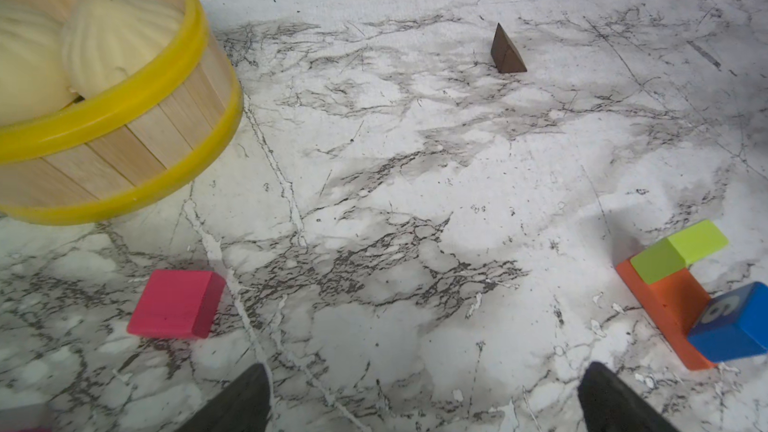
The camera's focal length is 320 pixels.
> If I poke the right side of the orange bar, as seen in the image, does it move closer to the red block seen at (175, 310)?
yes
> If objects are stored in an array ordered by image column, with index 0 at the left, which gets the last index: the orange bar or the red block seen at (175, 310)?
the orange bar
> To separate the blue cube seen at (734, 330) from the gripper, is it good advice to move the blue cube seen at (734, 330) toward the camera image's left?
no
